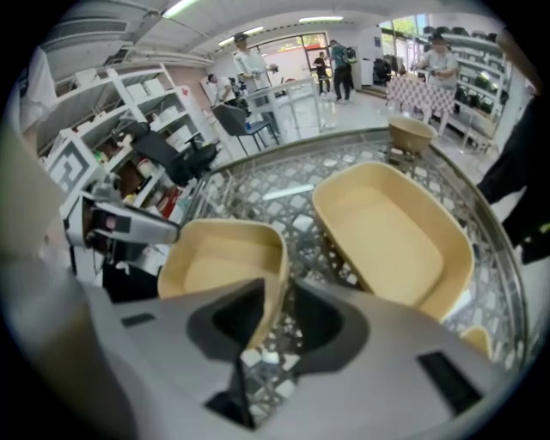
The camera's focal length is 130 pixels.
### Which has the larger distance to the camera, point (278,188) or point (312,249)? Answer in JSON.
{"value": "point (278,188)"}

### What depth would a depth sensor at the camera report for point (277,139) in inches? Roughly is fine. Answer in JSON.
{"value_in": 60}

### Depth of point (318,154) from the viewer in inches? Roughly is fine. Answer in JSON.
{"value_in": 10}

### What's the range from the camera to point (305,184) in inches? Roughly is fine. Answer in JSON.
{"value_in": 9}

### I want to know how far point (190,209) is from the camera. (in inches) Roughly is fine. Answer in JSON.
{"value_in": 11}

